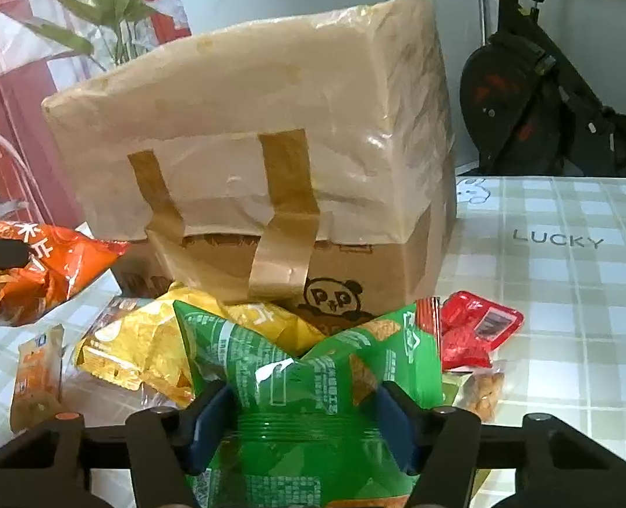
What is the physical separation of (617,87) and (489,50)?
448 millimetres

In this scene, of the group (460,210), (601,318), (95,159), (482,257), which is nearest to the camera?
(601,318)

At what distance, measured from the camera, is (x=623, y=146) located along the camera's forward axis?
2.917 feet

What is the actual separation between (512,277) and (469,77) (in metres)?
1.292

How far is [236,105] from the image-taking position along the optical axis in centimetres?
22.4

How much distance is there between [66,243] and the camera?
253 mm

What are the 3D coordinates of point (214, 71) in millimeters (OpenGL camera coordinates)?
(-52, 99, -214)

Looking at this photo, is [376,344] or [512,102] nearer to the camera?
[376,344]

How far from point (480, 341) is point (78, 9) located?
851 millimetres

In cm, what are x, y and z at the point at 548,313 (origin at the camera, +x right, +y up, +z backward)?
(17.6, -4.2, -28.8)

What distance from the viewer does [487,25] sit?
144.5 cm

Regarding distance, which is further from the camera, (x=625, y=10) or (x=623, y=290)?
(x=625, y=10)

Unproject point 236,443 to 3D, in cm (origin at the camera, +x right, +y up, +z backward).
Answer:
(-2.2, -5.5, -11.8)

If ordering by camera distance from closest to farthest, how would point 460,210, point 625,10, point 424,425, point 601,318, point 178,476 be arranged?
point 178,476, point 424,425, point 601,318, point 460,210, point 625,10

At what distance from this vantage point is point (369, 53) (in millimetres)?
186

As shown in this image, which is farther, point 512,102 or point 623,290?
point 512,102

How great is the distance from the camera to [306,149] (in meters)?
0.226

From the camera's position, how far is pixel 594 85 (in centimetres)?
115.4

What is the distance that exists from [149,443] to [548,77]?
1.347m

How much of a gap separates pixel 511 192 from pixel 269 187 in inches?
13.07

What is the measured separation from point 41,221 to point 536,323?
741mm

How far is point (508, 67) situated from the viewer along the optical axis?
1.170 metres

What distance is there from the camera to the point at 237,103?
0.732ft
